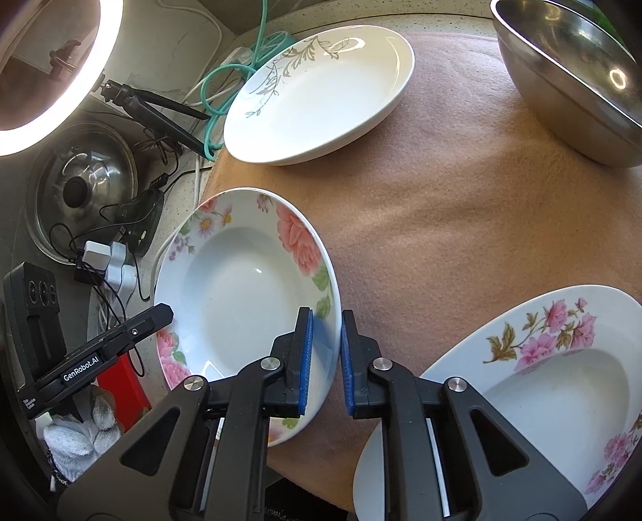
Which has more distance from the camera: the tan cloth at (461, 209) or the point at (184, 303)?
I think the point at (184, 303).

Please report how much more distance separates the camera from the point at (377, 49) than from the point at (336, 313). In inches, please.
The point at (377, 49) is 2in farther back.

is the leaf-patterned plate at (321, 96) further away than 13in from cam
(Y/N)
N

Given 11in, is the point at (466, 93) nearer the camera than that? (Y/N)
Y

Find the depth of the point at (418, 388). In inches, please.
I'd estimate 3in.

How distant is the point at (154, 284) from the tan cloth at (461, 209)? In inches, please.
Just about 15in.

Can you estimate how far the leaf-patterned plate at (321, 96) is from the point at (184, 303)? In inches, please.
It comes to 9in.

